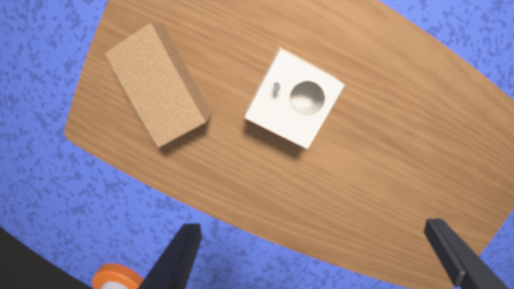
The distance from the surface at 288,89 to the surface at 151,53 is 138 mm.
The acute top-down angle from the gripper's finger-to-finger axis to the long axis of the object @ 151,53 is 63°.
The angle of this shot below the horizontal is 70°.
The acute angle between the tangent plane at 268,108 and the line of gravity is 90°.
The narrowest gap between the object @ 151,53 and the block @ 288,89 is 41 mm.
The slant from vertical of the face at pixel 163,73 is 90°.
